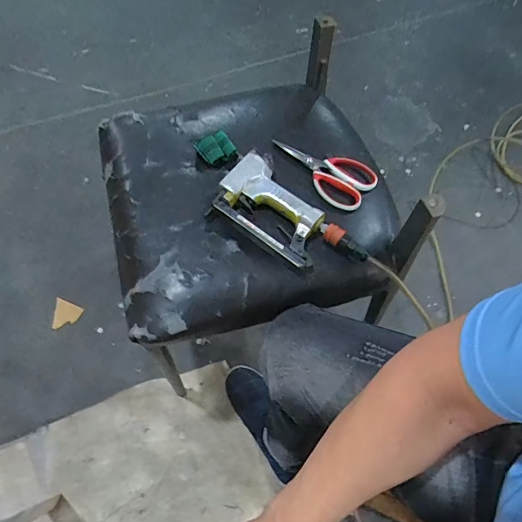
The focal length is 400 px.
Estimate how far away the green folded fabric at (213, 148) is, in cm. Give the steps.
Endpoints: (199, 156), (232, 142)
Actual size ≈ 6.2 cm
Apparent size = √((232 - 199)² + (156 - 142)²) = 36 px
Distance = focal length · actual size / apparent size = 400 · 6.2 / 36 = 68.9 cm
